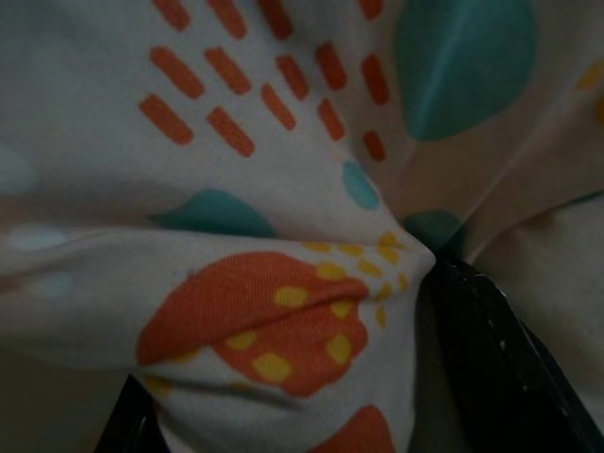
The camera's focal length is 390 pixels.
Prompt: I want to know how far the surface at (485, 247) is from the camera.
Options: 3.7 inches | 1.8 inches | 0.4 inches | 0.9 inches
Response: 3.7 inches

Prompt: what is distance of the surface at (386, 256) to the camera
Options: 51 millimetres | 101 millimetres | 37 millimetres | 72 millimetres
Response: 72 millimetres

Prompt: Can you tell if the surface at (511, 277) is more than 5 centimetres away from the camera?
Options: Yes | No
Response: Yes

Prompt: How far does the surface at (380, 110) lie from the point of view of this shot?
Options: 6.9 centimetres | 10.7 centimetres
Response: 6.9 centimetres

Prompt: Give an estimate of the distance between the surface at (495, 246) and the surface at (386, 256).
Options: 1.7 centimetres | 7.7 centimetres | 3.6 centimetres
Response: 3.6 centimetres

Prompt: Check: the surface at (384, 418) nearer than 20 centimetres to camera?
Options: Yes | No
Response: Yes

